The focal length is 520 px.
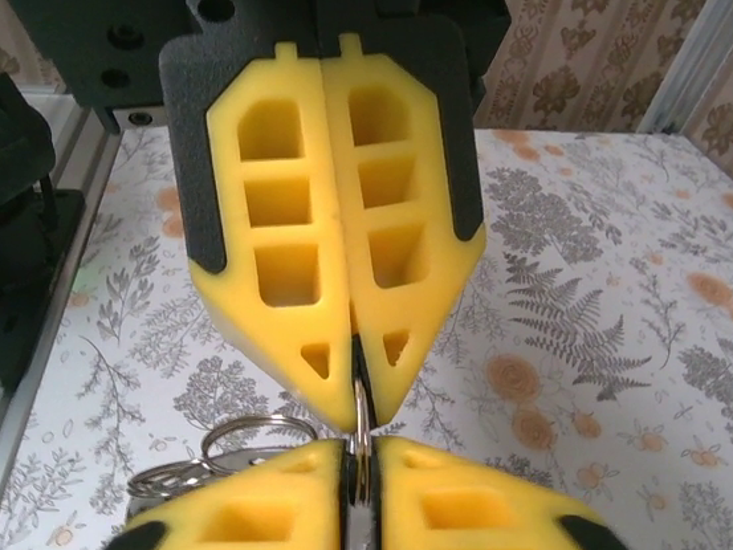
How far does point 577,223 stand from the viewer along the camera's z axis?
52.3 centimetres

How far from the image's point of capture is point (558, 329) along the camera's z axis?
0.418 metres

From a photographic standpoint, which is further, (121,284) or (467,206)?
(121,284)

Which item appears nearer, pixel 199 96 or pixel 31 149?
pixel 199 96

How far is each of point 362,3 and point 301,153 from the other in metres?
0.027

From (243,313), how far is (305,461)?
2.5 centimetres

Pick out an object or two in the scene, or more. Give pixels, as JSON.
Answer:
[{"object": "keyring", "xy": [359, 411]}]

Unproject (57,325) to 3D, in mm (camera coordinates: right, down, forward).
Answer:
(-221, 36, 362)

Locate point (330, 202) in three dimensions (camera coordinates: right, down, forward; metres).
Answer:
(-0.006, -0.012, 0.084)

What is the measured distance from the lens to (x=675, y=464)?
0.345 metres

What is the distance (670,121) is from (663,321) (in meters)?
0.446

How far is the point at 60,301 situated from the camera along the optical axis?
1.236 ft

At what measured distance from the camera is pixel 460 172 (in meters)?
0.089

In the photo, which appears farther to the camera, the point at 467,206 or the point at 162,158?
the point at 162,158

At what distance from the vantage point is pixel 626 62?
0.698m

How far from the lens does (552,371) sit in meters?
0.387

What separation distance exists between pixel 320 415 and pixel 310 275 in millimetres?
25

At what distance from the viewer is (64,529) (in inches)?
10.66
